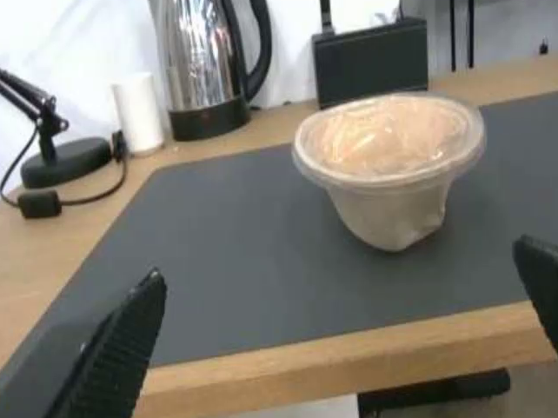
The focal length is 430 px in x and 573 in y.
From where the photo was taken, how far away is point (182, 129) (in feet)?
2.51

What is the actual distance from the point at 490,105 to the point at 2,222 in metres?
0.70

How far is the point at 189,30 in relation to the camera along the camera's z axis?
2.351 ft

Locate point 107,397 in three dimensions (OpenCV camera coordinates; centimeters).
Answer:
(-3.5, 2.9, 8.7)

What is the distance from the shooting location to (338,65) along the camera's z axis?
73.8 centimetres

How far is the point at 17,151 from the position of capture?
96.1 centimetres

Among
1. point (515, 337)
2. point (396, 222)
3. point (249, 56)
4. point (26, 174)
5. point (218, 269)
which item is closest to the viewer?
point (515, 337)

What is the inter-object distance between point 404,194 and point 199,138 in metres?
0.55

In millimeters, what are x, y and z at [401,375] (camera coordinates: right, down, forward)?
(75, 76, 248)

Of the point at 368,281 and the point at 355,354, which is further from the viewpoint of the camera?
the point at 368,281

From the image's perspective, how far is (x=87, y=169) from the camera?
2.354 feet

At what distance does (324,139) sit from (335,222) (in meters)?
0.06

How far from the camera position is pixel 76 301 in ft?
1.23

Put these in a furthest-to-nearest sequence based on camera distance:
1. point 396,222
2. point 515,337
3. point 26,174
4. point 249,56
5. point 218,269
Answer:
point 249,56, point 26,174, point 218,269, point 396,222, point 515,337

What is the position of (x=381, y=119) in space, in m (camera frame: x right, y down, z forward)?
(0.105, -0.067, 0.427)

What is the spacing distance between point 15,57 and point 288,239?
2.631ft

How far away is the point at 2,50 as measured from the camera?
90.7 centimetres

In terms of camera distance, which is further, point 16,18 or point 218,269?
point 16,18

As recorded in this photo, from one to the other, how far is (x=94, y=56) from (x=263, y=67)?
14.36 inches

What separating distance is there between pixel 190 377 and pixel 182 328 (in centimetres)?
5.0

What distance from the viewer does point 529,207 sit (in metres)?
0.35

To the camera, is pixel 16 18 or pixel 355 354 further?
pixel 16 18

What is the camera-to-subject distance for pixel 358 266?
1.084ft
